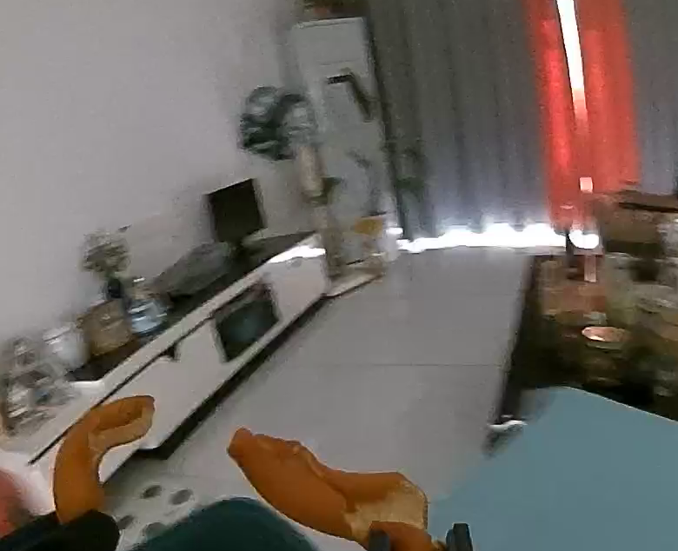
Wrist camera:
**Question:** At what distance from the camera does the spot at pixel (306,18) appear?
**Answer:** 349 centimeters.

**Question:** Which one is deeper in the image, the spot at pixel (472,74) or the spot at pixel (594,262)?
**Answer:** The spot at pixel (472,74).

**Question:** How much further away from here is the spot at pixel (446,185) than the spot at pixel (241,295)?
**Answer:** 144 centimeters.

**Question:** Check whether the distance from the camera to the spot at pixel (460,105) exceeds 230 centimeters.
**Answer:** Yes.

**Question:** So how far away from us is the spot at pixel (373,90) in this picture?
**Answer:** 356 centimeters.

